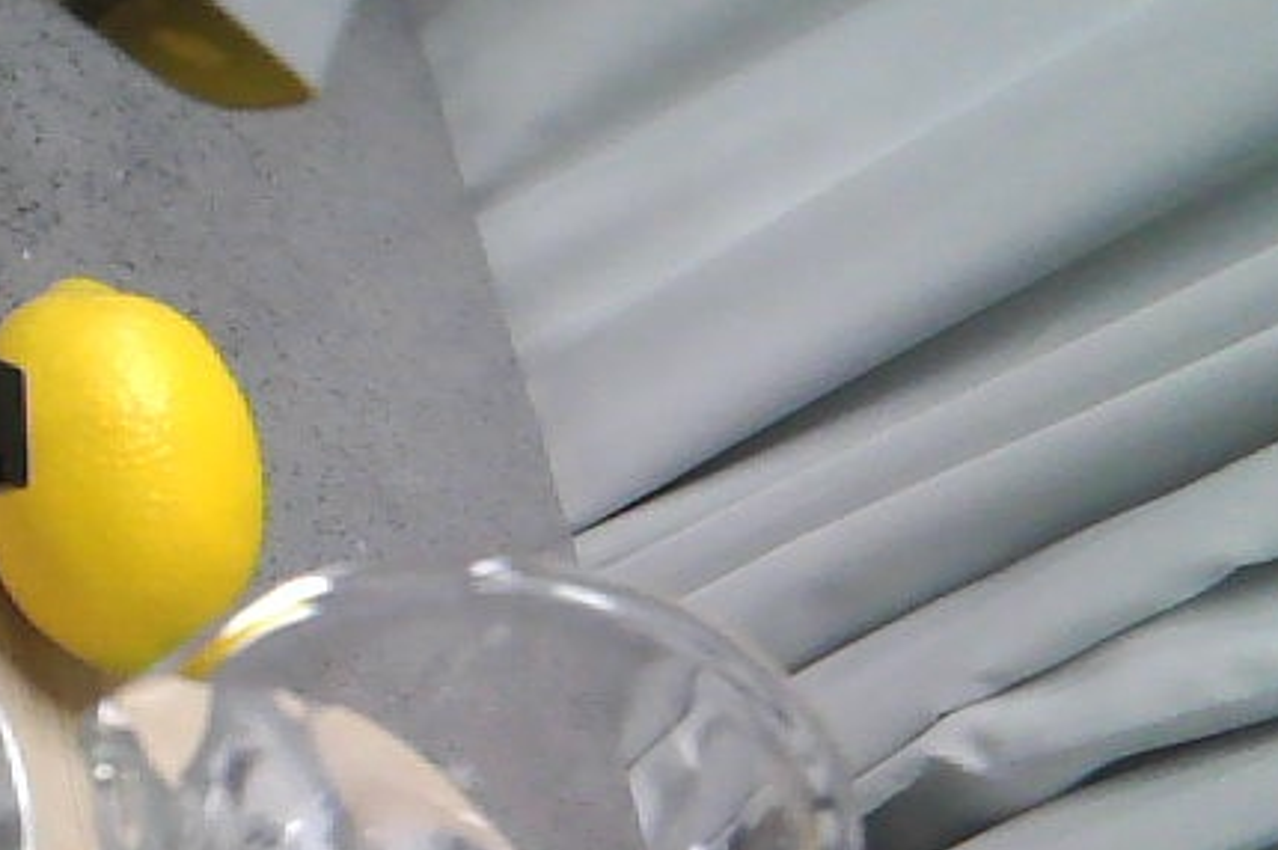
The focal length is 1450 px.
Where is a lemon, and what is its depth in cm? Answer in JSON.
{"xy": [129, 533], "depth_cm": 29.7}
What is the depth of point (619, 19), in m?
0.747
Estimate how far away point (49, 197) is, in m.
0.443
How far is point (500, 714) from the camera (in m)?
0.116
